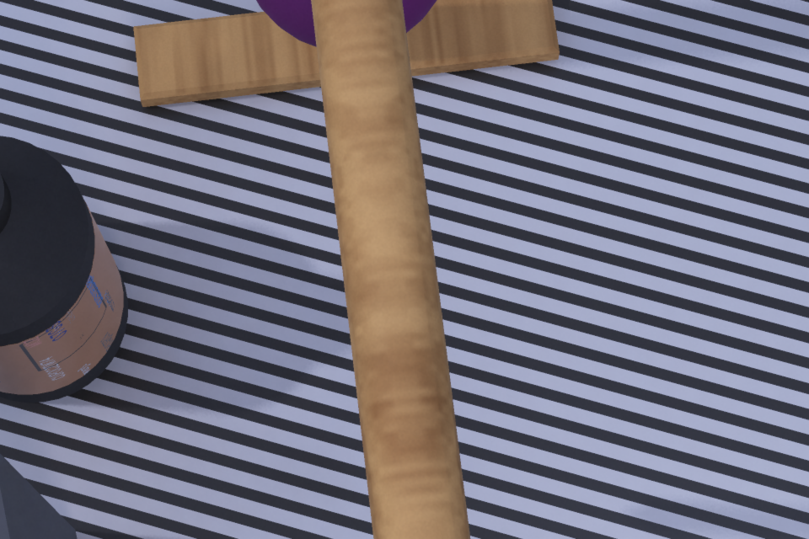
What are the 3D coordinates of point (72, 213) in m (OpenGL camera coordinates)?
(-0.108, 0.018, -0.754)

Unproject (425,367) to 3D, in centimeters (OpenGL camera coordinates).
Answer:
(0.5, -2.2, -51.4)

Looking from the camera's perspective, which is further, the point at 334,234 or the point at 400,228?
the point at 334,234

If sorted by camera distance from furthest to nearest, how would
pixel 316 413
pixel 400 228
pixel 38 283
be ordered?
pixel 316 413
pixel 38 283
pixel 400 228

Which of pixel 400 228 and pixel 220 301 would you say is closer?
pixel 400 228

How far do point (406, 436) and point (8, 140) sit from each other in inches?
11.73

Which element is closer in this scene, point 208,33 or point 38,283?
point 38,283

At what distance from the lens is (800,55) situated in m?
0.886

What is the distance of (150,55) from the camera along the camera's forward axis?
2.871 feet

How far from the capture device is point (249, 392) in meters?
0.854

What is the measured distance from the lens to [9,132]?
88.0 cm

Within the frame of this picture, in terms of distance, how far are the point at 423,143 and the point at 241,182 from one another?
0.071 meters

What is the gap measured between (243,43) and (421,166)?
0.354m

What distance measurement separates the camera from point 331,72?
53.4 centimetres

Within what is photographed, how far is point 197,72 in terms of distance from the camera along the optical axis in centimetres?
87.3

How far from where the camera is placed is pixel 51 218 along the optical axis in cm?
74.5

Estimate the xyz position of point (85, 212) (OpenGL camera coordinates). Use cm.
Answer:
(-10.5, 1.9, -76.0)

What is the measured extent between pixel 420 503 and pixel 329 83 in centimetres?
10.1

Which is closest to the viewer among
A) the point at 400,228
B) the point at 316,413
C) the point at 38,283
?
the point at 400,228

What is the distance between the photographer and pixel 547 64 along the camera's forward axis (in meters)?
0.886

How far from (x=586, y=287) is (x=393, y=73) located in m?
0.342

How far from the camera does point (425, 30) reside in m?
0.877

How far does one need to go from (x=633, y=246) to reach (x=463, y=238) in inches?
2.51
